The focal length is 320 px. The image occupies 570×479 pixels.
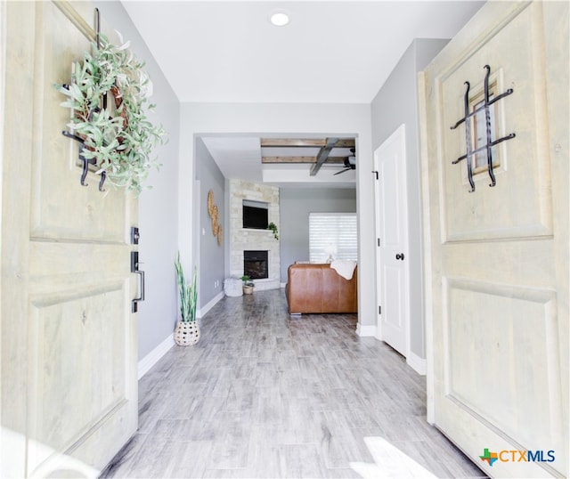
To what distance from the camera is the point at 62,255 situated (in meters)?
1.10

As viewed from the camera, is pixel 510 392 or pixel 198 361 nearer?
pixel 510 392

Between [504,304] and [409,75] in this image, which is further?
[409,75]

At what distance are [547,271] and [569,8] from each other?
0.78 metres

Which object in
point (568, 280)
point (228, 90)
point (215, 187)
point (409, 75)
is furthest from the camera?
point (215, 187)

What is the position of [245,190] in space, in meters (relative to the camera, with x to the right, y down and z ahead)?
(-0.92, -1.13, 7.35)

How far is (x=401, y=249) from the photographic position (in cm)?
286

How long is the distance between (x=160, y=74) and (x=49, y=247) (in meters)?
2.46

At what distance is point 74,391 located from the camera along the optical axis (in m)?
1.17

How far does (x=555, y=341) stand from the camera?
3.29 ft

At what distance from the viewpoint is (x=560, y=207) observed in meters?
0.97

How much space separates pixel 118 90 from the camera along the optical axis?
137 cm

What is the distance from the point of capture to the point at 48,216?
1.04 metres

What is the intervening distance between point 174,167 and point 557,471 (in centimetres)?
339

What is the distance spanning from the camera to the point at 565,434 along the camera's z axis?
37.5 inches

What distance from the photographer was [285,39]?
2.49 m

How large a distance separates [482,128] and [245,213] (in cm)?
638

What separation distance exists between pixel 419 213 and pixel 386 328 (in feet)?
4.45

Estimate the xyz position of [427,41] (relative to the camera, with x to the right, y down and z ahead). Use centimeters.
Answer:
(113, -158, 252)

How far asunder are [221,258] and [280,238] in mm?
2179

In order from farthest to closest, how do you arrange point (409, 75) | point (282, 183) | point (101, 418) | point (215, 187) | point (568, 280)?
1. point (282, 183)
2. point (215, 187)
3. point (409, 75)
4. point (101, 418)
5. point (568, 280)

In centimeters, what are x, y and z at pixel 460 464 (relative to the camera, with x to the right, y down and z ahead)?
(75, 97, 136)

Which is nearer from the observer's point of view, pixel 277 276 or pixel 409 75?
pixel 409 75
